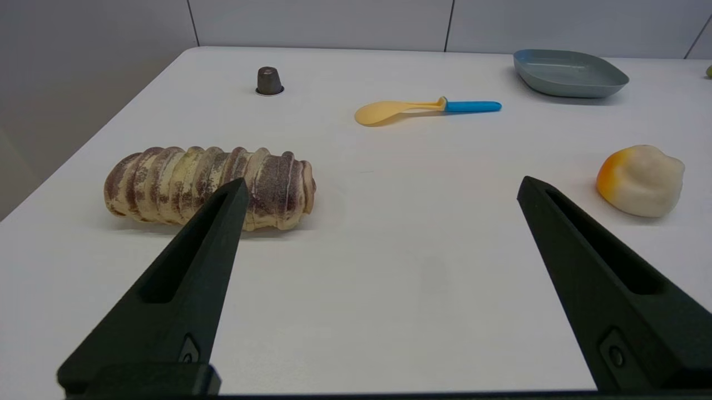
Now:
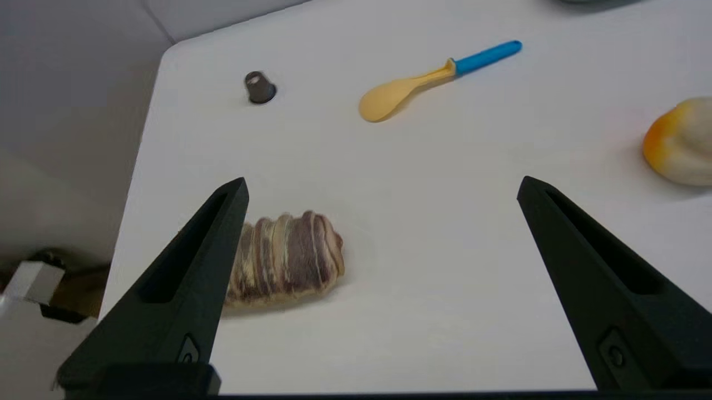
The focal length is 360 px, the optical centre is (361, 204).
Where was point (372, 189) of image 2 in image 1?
[353, 167]
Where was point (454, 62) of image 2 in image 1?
[445, 100]
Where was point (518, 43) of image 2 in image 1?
[499, 104]
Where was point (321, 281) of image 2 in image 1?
[286, 208]
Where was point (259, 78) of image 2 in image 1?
[272, 72]
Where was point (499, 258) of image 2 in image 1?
[465, 236]
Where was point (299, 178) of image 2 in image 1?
[285, 147]
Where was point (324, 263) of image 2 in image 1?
[294, 190]
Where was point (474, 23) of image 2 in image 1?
[463, 88]
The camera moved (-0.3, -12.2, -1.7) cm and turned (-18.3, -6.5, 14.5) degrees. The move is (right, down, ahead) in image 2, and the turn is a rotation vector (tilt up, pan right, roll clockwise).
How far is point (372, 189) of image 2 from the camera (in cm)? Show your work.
Same point in image 1: (353, 167)
Lens distortion: small
Without the rotation = (353, 167) rotated by (18.3, 6.5, -14.5) degrees = (370, 42)
Shift in y = 42 - 189 = -147 px
Pixels from centre = 42 - 204 = -162 px
Depth = (focal length · move down - pixels from centre · move ahead) / shift = (360 · (-12.2) - (-162) · (-1.7)) / (-147) = (-4392 - 275.4) / (-147) = -4667.4 / (-147) = 31.8 cm
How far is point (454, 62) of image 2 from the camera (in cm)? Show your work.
Same point in image 1: (445, 100)
Lens distortion: small
Without the rotation = (445, 100) rotated by (18.3, 6.5, -14.5) degrees = (457, -77)
Shift in y = -77 - 62 = -139 px
Pixels from centre = -77 - 204 = -281 px
Depth = (focal length · move down - pixels from centre · move ahead) / shift = (360 · (-12.2) - (-281) · (-1.7)) / (-139) = (-4392 - 477.7) / (-139) = -4869.7 / (-139) = 35.0 cm
